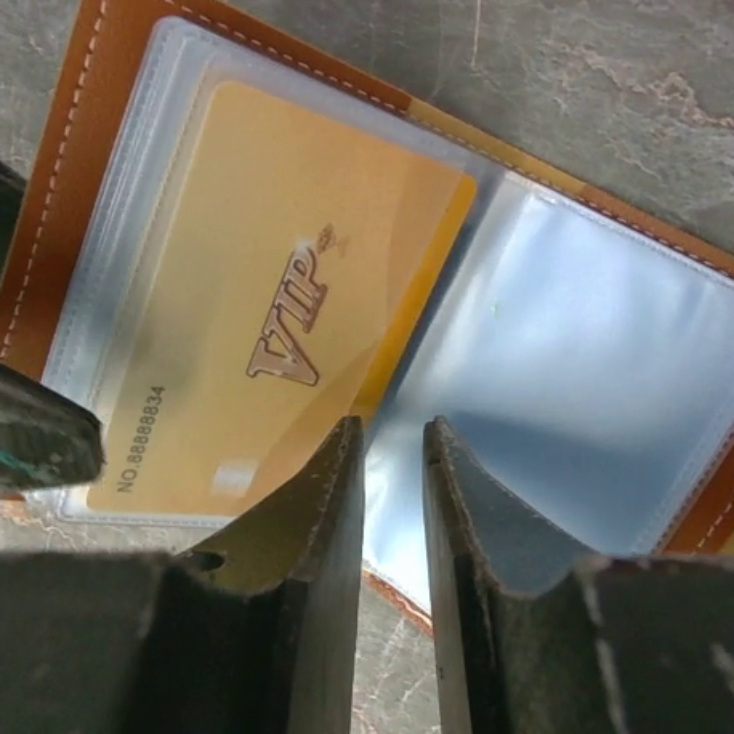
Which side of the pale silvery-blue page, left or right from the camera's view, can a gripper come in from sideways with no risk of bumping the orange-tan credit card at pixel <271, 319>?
Right.

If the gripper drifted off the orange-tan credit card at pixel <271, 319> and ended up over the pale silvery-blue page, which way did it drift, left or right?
Right.

